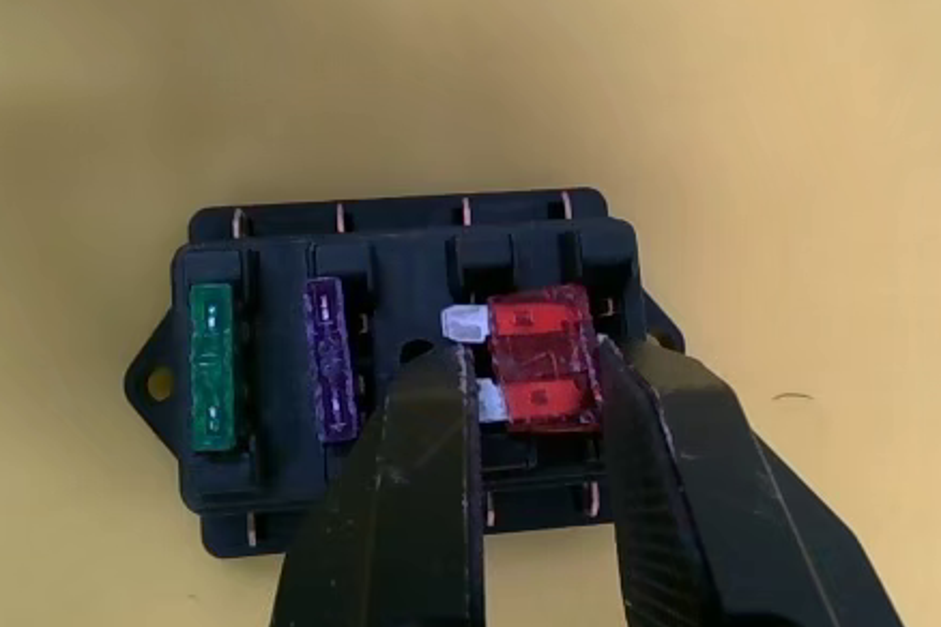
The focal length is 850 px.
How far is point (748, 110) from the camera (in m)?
0.14
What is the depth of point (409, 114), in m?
0.14
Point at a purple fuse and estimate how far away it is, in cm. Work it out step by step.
Pixel: (329, 355)
Opposite edges: (321, 277), (342, 441)
Size in the image = √((342 - 321)² + (441 - 277)²) = 165 px
Physical size ≈ 2.1 cm
Distance from the camera = focal length · physical size / size in the image = 850 · 2.1 / 165 = 10.8 cm
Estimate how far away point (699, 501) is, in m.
0.07
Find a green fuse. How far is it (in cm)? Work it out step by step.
Pixel: (215, 363)
Opposite edges: (214, 284), (214, 451)
Size in the image = 451 - 284 = 167 px
Physical size ≈ 2.1 cm
Distance from the camera = focal length · physical size / size in the image = 850 · 2.1 / 167 = 10.7 cm
